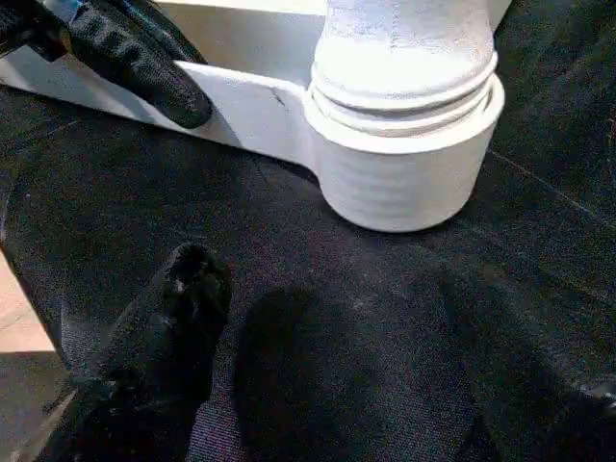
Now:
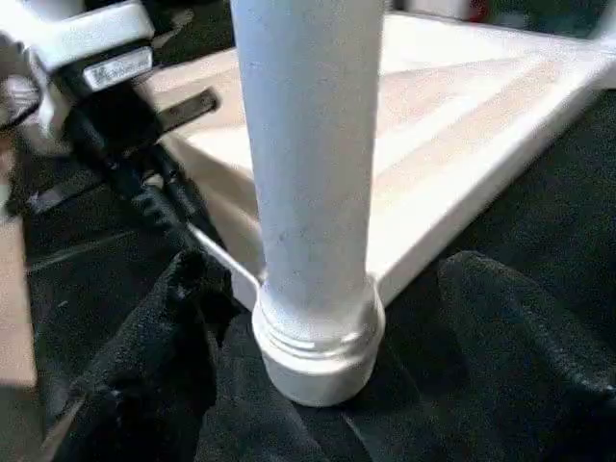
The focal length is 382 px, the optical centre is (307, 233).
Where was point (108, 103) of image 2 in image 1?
out of view
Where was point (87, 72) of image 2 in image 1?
out of view
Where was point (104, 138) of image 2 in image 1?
out of view
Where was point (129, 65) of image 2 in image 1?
out of view
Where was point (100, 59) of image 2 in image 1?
out of view
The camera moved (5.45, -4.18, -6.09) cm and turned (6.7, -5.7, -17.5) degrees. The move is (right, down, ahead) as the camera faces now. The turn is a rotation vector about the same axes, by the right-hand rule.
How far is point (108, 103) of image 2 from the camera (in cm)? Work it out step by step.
Same point in image 1: out of view, so can't triangulate
Depth ≈ 17.9 cm
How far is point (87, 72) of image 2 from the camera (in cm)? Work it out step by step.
Same point in image 1: out of view, so can't triangulate
Depth ≈ 14.2 cm
